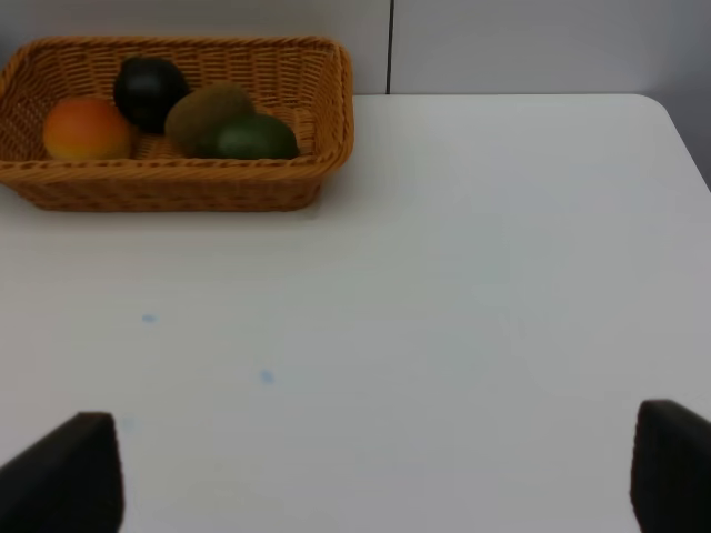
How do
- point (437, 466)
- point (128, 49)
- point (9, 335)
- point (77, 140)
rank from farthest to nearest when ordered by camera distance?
point (128, 49) → point (77, 140) → point (9, 335) → point (437, 466)

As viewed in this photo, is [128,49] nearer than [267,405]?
No

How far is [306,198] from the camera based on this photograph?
0.55 meters

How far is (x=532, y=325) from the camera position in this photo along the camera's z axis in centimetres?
48.2

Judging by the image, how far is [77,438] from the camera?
0.10 meters

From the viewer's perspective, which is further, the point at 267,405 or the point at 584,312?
the point at 584,312

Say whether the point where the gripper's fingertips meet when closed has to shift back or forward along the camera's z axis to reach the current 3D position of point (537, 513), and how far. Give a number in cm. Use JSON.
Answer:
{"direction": "forward", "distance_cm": 26.8}

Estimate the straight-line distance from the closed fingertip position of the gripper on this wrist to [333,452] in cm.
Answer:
30.3

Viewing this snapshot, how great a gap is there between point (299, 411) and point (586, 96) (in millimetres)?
456

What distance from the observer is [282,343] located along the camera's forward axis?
18.41 inches

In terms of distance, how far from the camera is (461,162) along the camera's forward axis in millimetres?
610

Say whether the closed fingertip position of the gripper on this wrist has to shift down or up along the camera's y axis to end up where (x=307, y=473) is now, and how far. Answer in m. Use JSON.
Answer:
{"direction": "down", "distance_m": 0.091}

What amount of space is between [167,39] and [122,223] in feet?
0.61

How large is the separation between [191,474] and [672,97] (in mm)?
590

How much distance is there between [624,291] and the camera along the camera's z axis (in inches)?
19.93

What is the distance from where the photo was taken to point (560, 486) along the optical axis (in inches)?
15.75

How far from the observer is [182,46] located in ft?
2.04

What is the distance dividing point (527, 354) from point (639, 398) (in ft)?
0.24

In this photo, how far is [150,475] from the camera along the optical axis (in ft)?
1.31

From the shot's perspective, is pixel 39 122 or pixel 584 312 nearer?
pixel 584 312

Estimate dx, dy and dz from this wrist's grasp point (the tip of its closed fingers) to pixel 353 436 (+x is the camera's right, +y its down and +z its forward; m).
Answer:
(-0.005, 0.074, 0.299)

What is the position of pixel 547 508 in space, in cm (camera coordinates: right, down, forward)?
(10.8, 13.7, 39.1)

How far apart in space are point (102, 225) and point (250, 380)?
19.8 cm

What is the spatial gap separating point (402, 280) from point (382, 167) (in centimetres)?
13.8

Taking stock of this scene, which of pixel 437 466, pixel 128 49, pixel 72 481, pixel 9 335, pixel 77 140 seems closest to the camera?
pixel 72 481

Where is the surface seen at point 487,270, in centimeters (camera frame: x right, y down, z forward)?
(9.9, 0.1, 51.9)

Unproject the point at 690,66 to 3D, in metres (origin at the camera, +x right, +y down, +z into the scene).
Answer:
(0.325, -0.199, 0.668)
